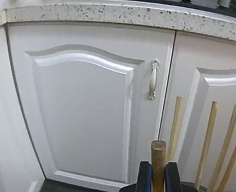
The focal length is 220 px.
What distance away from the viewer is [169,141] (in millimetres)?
624

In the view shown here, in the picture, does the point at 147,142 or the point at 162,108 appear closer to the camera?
the point at 162,108

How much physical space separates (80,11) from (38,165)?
2.090 feet

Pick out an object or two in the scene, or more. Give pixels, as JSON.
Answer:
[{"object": "chopsticks", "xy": [225, 151]}]

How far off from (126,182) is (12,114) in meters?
0.474

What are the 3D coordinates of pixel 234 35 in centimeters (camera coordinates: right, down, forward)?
(23.8, -13.5, 40.3)

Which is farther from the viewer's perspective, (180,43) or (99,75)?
(99,75)

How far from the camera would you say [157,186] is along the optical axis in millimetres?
113

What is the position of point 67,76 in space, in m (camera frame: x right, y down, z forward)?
(-0.138, -0.053, 0.582)

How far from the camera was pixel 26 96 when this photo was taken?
2.138 feet

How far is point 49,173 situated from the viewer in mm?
859

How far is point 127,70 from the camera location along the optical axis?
1.747 feet

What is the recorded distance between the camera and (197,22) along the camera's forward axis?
0.411m

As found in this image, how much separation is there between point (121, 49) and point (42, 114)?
0.345 m

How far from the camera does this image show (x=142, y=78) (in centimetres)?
53.4

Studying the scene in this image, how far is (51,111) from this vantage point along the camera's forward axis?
2.173ft

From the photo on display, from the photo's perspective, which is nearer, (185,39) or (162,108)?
(185,39)

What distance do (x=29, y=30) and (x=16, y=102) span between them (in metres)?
0.242
